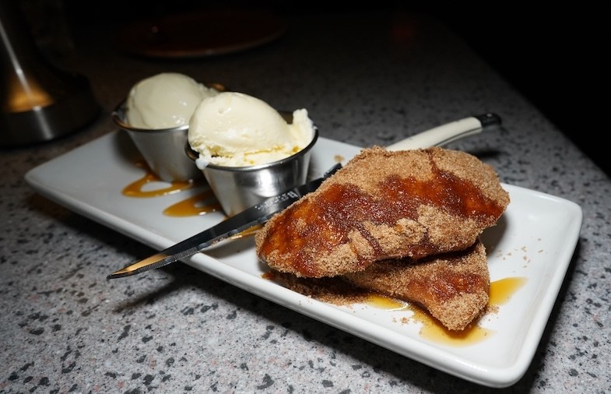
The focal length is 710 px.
dist the knife at column 296, row 194 to the white rectangular plate at column 236, row 260? Straight line: 1.9 inches.
From where the camera stands, is the vanilla ice cream scoop at column 244, row 131 or the fried pastry at column 384, row 212 closer? The fried pastry, I think.
What is the depth separation between the knife at column 296, row 194 and the surface at column 96, row 156, the farther of the two? Looks like 3.4 inches.
